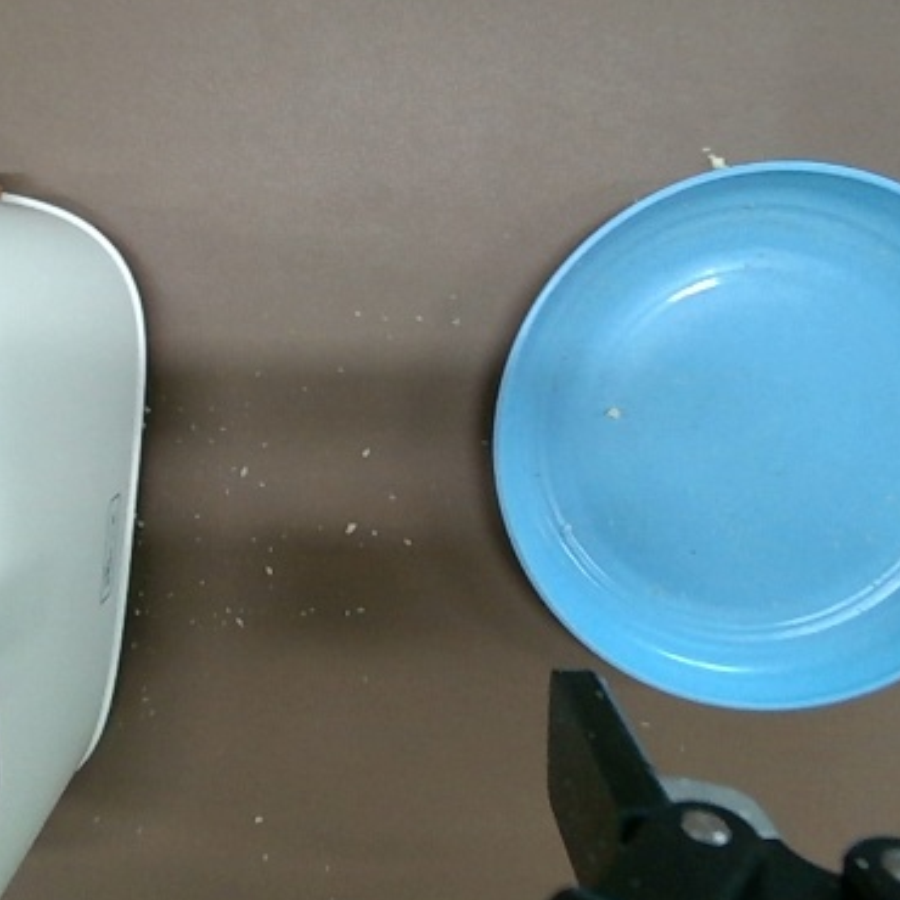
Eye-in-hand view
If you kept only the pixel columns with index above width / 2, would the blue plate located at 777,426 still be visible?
yes
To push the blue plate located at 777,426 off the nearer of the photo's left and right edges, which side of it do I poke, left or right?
left
